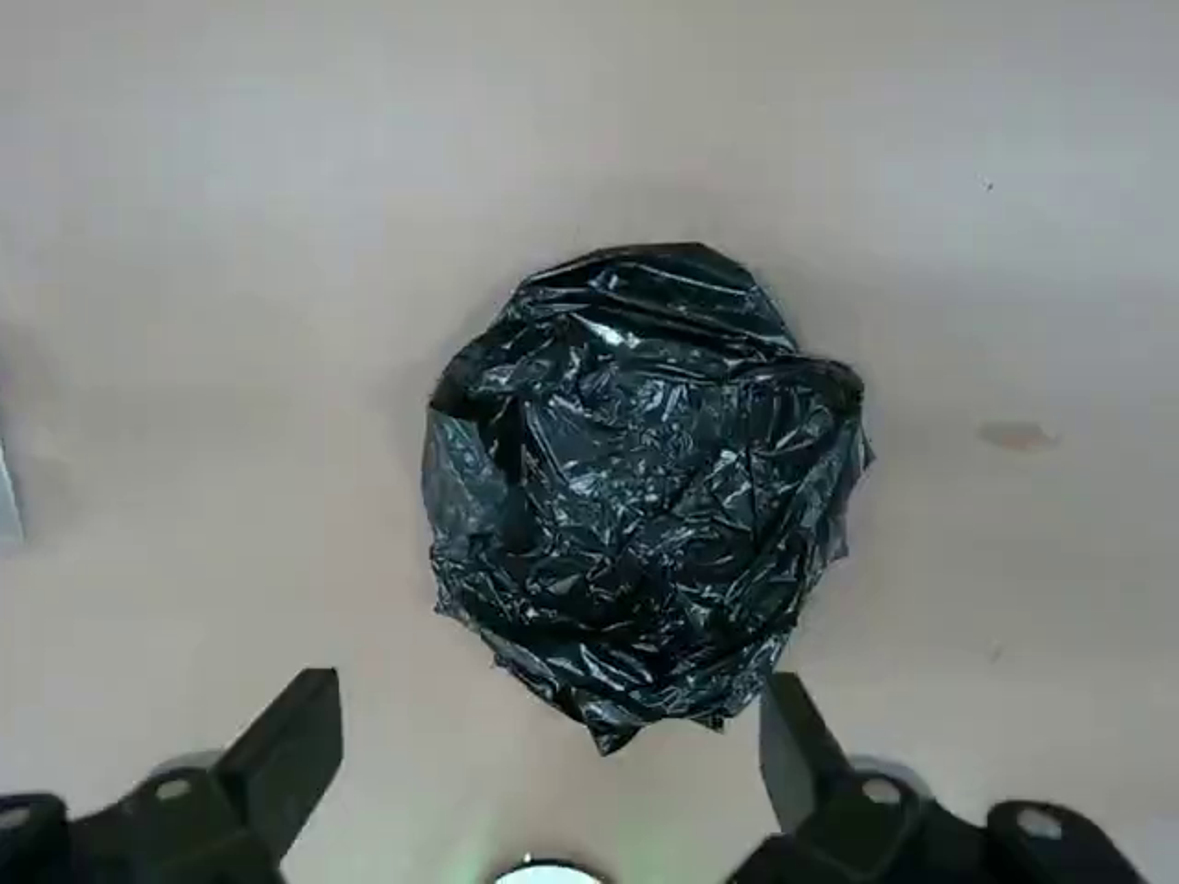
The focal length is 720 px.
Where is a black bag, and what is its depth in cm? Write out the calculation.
Position in the image: (645, 488)
Endpoints: (492, 650), (785, 327)
Size in pixels = sqrt((785 - 492)**2 + (650 - 327)**2) = 436 px
True size ~ 33.1 cm
Distance from the camera = focal length * true size / size in pixels = 720 * 33.1 / 436 = 54.7 cm
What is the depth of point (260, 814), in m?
0.11
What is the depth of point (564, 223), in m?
0.51
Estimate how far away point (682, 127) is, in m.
0.49
